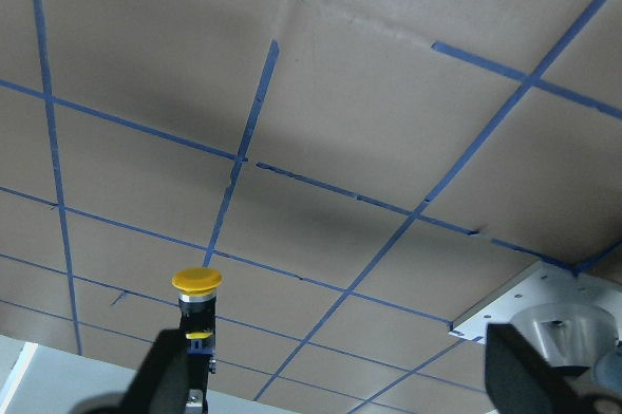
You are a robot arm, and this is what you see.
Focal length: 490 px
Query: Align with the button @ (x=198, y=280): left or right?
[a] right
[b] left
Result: b
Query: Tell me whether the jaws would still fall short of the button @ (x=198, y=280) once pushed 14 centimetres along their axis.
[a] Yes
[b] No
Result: a
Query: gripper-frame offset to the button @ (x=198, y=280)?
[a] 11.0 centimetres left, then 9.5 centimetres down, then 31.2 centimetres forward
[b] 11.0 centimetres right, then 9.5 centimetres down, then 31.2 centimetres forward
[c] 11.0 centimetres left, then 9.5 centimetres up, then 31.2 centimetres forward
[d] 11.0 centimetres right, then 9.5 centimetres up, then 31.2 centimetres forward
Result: a
